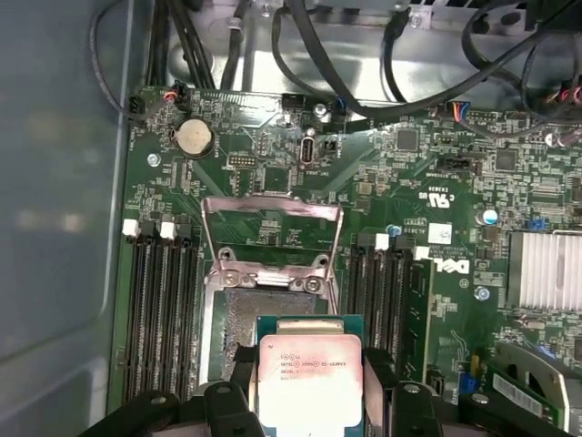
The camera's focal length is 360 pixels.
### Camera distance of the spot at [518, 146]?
~0.209 meters.

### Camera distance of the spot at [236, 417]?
~0.092 meters.

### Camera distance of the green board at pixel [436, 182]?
~0.209 meters.

